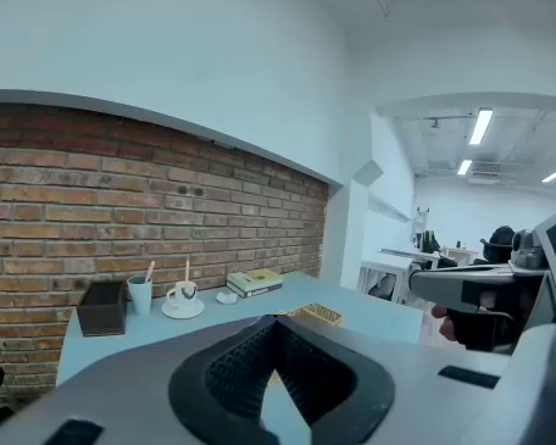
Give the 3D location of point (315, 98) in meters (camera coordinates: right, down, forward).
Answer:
(0.238, -0.791, 1.034)

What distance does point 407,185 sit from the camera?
409.6cm

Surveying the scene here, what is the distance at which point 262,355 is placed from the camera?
9.0cm

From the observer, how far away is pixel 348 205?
4.514 feet

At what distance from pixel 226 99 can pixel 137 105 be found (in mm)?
333

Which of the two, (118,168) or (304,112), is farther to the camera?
(304,112)

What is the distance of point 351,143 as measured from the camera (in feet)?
4.407

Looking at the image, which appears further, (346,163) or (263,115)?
(346,163)

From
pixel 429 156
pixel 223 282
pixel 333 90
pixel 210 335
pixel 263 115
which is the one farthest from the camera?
pixel 429 156

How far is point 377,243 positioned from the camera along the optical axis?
113.22 inches

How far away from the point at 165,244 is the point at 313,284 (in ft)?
2.619

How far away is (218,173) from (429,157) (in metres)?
5.740

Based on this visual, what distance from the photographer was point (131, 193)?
1.806ft

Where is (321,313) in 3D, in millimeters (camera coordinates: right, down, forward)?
(146, 307, 572)

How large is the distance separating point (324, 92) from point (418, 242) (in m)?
3.456

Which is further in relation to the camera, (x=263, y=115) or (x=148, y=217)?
(x=263, y=115)

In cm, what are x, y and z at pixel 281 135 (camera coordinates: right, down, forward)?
(1.6, -42.8, 86.1)

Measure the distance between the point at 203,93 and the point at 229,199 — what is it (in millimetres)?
465

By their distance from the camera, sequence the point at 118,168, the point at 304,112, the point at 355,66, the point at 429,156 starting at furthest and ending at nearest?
the point at 429,156 → the point at 355,66 → the point at 304,112 → the point at 118,168

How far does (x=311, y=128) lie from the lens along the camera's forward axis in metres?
1.034

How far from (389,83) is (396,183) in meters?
2.288

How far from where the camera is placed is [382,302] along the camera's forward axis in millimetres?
820

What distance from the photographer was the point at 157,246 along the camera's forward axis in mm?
636
